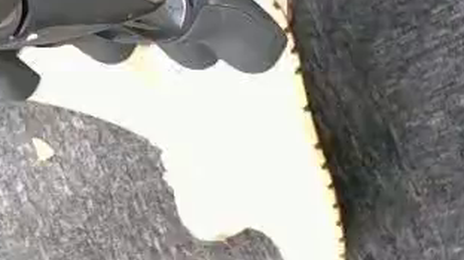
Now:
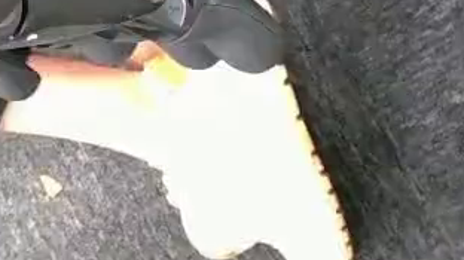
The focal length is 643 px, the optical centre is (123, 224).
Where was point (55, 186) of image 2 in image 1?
[47, 150]
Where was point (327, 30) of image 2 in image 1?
[341, 18]
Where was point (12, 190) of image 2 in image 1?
[3, 151]
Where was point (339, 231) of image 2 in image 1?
[334, 225]
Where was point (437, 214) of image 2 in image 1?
[432, 216]
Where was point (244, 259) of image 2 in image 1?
[233, 242]
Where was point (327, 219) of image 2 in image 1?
[324, 213]
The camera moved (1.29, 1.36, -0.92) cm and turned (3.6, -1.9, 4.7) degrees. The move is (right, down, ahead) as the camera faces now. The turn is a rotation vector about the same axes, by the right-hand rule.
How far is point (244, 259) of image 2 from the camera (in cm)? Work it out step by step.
Same point in image 1: (233, 242)
Lens distortion: small
Without the rotation = (233, 242) rotated by (-3.6, 1.9, -4.7) degrees = (258, 273)
Shift in x = 258 - 244 = 14 px
Pixels from centre = 258 - 123 = 135 px
Depth = (focal length * move right - pixels from centre * move ahead) / shift = (643 * 1.29 - 135 * (-0.92)) / 14 = (829.47 - (-124.2)) / 14 = 953.67 / 14 = 68.1 cm
